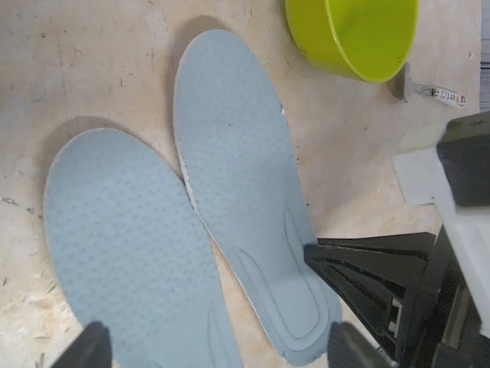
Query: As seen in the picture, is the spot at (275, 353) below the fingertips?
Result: Yes.
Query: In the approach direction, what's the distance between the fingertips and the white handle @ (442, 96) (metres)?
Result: Still 0.307 metres.
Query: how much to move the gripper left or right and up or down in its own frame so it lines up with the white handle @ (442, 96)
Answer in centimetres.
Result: Go 27.4 centimetres to the right and 4.6 centimetres down.
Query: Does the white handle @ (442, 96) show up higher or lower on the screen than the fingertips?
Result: In the image, the white handle @ (442, 96) appears higher than the fingertips.
